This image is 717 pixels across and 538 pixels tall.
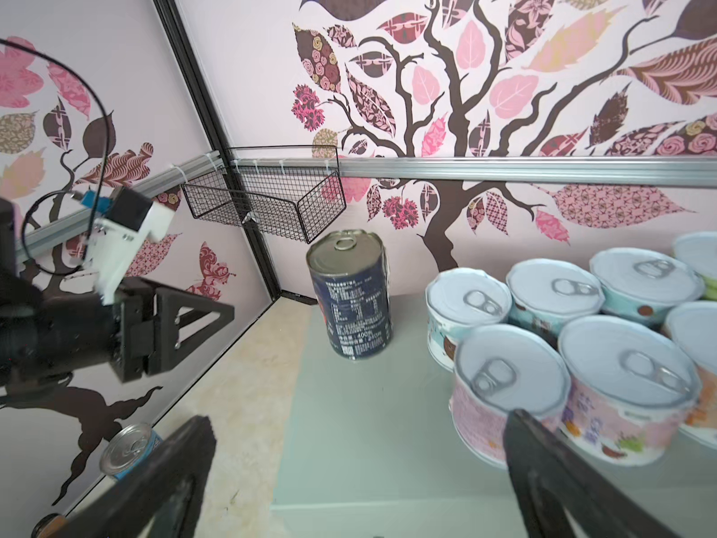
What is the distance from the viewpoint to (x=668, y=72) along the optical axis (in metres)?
0.358

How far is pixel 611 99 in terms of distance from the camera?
396mm

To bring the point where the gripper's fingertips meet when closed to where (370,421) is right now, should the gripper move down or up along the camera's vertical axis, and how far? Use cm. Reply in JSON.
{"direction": "down", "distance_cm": 7.8}

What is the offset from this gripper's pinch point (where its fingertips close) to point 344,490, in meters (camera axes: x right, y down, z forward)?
(-0.009, 0.108, 0.135)

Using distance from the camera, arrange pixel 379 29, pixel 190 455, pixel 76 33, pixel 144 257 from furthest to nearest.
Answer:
pixel 144 257 → pixel 76 33 → pixel 379 29 → pixel 190 455

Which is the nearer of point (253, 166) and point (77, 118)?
point (77, 118)

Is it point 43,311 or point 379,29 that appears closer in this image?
point 43,311

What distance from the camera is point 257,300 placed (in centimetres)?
101.0

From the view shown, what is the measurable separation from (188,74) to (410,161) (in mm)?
554

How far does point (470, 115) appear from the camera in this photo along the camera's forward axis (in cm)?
48.8

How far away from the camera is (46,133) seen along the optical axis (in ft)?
1.704

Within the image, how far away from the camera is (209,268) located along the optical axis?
84.1 centimetres

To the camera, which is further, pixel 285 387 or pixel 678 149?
pixel 285 387

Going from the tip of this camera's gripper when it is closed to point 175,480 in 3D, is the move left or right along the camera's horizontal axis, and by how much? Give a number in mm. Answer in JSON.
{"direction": "left", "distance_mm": 44}

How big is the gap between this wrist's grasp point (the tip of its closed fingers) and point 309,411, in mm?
208

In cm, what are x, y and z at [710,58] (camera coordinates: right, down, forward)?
(40.5, -22.7, 33.7)

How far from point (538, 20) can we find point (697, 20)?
16.0cm

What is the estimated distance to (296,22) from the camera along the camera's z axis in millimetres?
529

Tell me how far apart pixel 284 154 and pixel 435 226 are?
0.391 meters

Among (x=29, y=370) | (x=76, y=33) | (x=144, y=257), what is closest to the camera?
(x=29, y=370)

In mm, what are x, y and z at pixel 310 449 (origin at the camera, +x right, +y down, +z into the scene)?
(-40, 140, 258)

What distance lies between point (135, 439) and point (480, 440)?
2.076 ft

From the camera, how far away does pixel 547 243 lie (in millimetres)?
555

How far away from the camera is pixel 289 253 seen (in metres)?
0.926

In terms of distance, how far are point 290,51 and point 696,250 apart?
0.652 m

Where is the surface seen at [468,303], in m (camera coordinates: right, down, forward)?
(0.099, 0.028, 0.273)

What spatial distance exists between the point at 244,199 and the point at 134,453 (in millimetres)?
580
